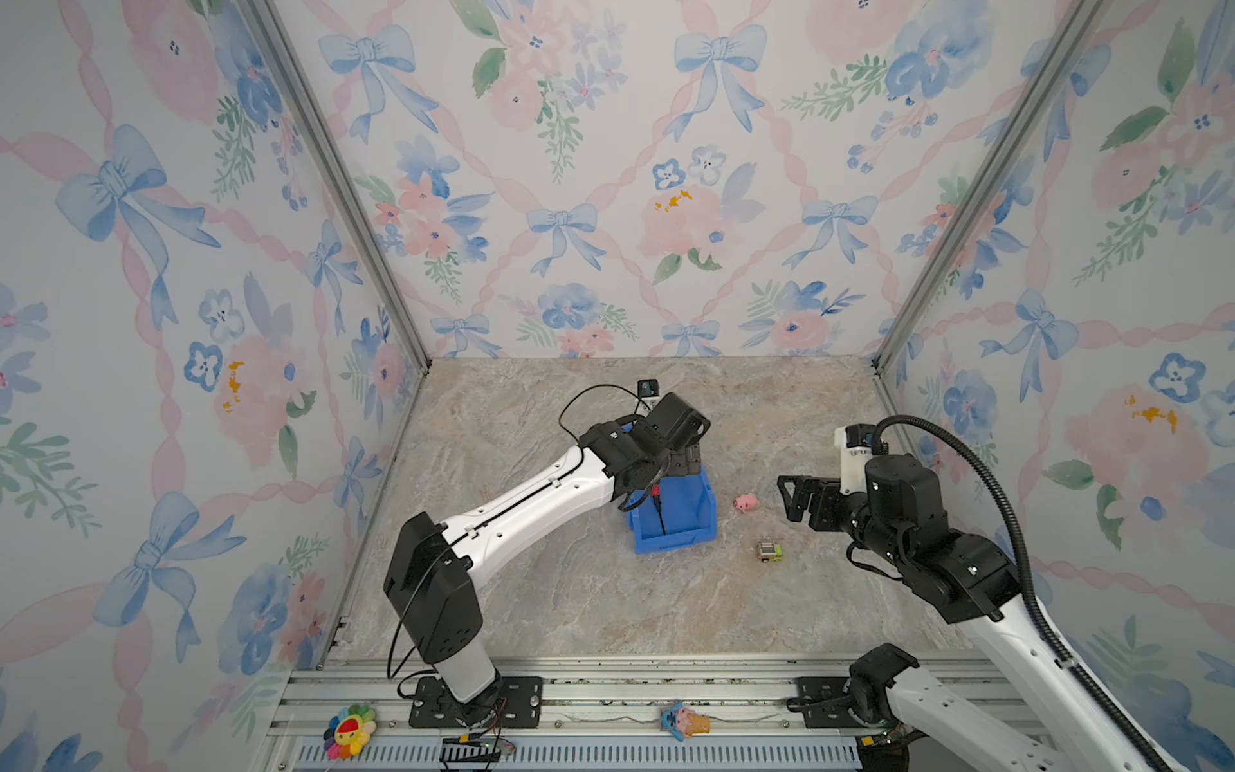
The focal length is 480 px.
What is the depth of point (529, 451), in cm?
106.0
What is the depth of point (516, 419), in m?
1.113
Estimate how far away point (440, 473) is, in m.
1.023
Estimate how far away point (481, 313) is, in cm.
115.0
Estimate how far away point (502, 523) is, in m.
0.467
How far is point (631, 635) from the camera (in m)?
0.822
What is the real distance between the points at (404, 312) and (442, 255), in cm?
18.7
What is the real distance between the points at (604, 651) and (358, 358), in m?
0.747
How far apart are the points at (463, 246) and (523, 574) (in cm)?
67.7
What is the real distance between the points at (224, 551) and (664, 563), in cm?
66.8
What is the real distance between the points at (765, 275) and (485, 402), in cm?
70.8
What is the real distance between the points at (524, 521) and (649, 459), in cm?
16.1
